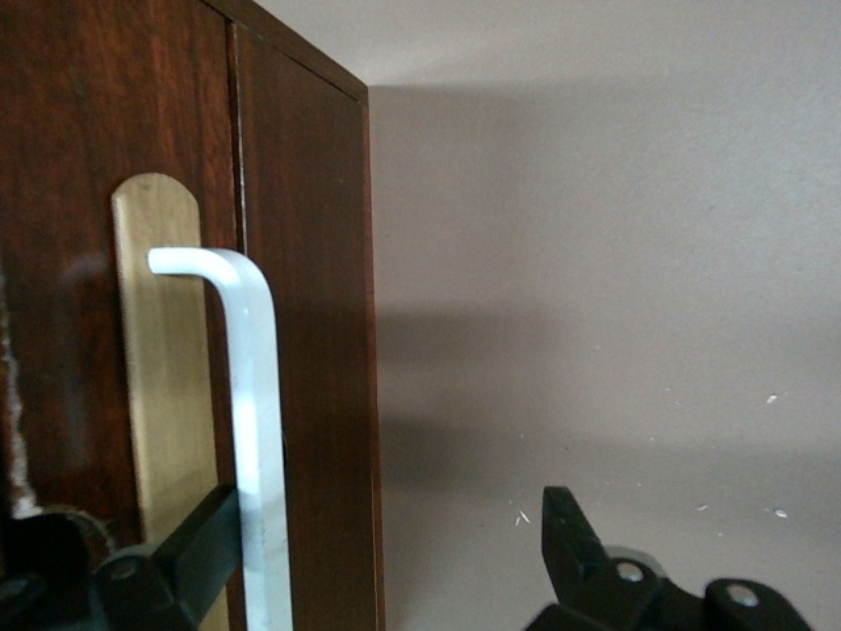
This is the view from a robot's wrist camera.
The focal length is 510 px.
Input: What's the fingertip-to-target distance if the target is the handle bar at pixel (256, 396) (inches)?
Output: approx 2.5 inches
